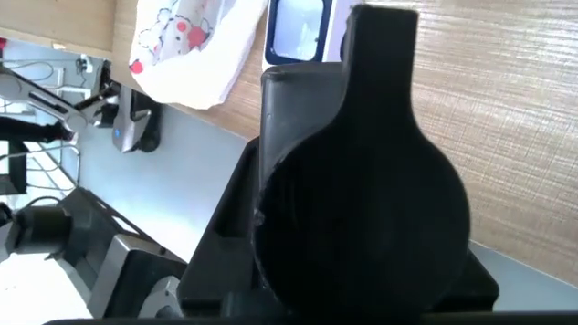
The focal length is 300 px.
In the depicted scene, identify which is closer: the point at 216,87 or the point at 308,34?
the point at 308,34

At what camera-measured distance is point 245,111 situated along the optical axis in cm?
47.1

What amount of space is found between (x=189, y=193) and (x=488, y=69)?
1.74m

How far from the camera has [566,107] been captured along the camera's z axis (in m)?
0.25

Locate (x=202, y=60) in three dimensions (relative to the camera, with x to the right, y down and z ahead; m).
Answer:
(-0.122, -0.144, 0.419)

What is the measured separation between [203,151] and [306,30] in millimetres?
1494

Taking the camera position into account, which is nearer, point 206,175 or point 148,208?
point 206,175

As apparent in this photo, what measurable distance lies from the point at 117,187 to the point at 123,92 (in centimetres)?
83.3

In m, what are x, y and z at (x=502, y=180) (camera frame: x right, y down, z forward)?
(0.198, 0.016, 0.276)

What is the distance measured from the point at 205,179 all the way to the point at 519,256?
1.60 meters

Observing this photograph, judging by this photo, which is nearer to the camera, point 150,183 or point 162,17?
point 162,17

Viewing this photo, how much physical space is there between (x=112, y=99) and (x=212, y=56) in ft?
6.19

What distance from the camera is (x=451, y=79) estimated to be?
296 millimetres

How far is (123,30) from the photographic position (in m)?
0.70

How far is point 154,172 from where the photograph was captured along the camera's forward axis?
2022mm

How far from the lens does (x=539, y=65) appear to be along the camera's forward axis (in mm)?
256

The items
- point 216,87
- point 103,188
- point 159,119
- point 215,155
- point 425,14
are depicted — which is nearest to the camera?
point 425,14

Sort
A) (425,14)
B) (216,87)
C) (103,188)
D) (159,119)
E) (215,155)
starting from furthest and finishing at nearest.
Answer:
1. (103,188)
2. (159,119)
3. (215,155)
4. (216,87)
5. (425,14)

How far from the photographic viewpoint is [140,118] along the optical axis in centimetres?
190.0

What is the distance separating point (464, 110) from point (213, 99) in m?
0.35

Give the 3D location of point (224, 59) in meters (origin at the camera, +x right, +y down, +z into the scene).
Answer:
(-0.092, -0.146, 0.422)

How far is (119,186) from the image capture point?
2.33 meters

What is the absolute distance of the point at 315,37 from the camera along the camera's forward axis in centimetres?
31.7
